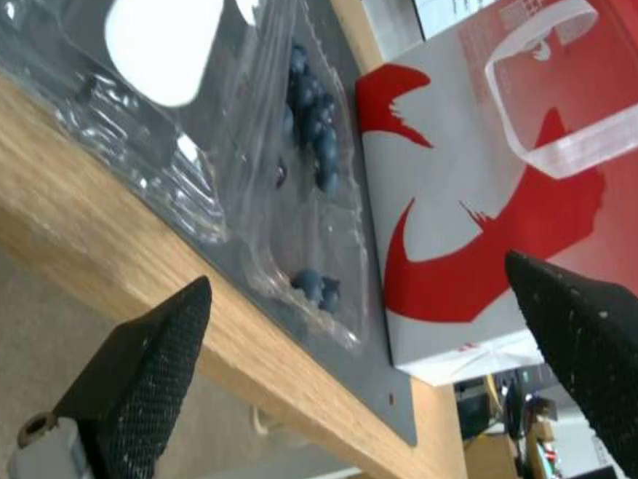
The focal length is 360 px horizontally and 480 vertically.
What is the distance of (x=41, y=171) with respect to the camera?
11.4cm

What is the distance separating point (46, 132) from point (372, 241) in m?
0.320

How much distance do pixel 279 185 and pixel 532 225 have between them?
235mm

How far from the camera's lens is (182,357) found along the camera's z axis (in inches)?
3.93

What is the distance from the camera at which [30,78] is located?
117 mm

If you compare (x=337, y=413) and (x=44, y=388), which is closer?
(x=337, y=413)

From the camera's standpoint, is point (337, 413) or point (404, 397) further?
point (404, 397)

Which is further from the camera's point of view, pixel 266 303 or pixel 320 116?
pixel 320 116

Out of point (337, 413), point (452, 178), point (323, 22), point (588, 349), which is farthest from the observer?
point (323, 22)

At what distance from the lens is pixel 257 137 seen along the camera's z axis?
0.225m

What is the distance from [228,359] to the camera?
169 mm

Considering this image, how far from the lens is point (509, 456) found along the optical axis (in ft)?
4.548

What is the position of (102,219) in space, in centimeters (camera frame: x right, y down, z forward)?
(-7.9, -0.5, 12.8)

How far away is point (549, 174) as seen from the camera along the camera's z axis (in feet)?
0.919

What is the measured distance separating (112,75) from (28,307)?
84.4 centimetres

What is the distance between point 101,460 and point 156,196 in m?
0.100

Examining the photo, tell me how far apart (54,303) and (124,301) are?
86.8 cm

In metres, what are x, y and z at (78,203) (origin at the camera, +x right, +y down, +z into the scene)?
(-0.083, -0.009, 0.122)

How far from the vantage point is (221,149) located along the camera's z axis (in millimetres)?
194

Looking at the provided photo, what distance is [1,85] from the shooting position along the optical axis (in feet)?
0.358

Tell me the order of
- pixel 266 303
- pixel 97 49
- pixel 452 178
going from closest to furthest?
1. pixel 97 49
2. pixel 266 303
3. pixel 452 178

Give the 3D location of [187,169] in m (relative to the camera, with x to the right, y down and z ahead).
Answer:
(-0.063, -0.025, 0.170)

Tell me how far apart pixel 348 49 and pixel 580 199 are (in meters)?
0.339
